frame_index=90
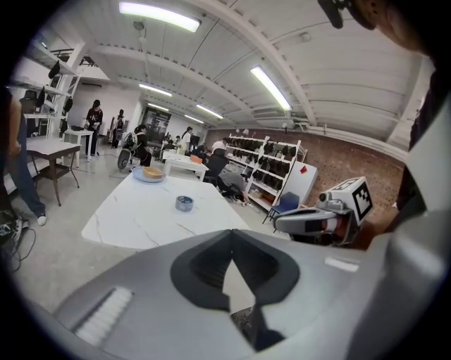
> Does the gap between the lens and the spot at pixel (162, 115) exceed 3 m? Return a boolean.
true
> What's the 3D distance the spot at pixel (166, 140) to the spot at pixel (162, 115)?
The 3D distance between the spot at pixel (166, 140) and the spot at pixel (162, 115) comes to 1.54 m.
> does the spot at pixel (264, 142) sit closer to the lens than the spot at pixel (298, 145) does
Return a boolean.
false
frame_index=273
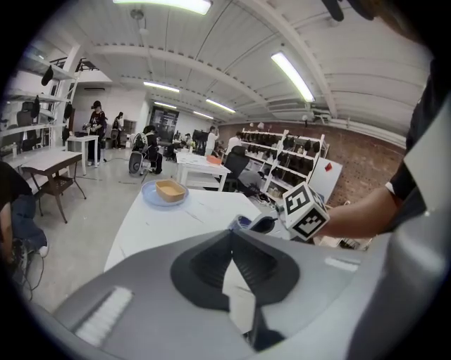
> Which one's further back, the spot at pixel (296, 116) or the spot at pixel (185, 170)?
Of the spot at pixel (296, 116) and the spot at pixel (185, 170), the camera is farther from the spot at pixel (296, 116).
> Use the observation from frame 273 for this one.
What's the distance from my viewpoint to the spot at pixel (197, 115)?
The picture puts the spot at pixel (197, 115) at a depth of 4.95 m.
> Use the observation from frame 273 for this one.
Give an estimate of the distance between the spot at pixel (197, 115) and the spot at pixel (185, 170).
The spot at pixel (197, 115) and the spot at pixel (185, 170) sit about 5.12 m from each other.
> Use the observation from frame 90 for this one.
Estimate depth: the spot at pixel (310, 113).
The spot at pixel (310, 113) appears at a camera distance of 1.91 m.
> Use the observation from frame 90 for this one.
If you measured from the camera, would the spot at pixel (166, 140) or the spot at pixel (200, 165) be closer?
Comparing how far the spot at pixel (166, 140) and the spot at pixel (200, 165) are from the camera, the nearer is the spot at pixel (200, 165).
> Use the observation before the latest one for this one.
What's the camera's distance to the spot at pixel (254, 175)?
The distance between the lens and the spot at pixel (254, 175) is 3.06 m.
